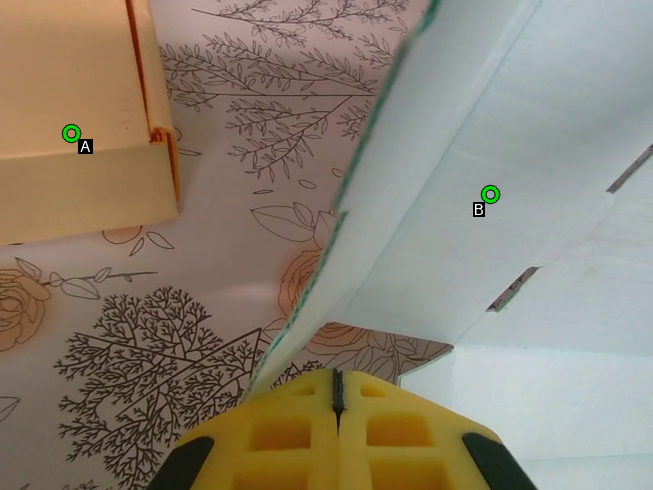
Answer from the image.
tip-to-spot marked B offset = 3.1 cm to the right; 4.6 cm up; 0.8 cm forward
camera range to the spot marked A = 10.0 cm
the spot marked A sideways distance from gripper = 6.8 cm to the left
